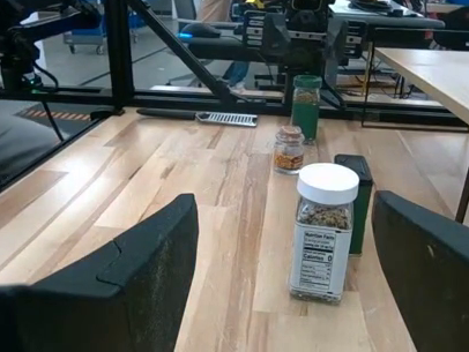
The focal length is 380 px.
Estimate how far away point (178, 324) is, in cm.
8.7
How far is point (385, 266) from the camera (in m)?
0.10
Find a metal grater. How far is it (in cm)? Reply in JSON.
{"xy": [229, 119], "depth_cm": 72.0}
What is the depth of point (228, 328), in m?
0.28
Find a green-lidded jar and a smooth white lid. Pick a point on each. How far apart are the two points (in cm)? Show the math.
Green-lidded jar: pixel (306, 96), depth ≈ 57.9 cm
Smooth white lid: pixel (327, 180), depth ≈ 27.3 cm
Gap across the image ≈ 10.4 cm
Depth gap = 57.9 - 27.3 = 30.6 cm
Straight-line distance = √(gap across the image² + depth gap²) = √(10.4² + 30.6²) = 32.3 cm
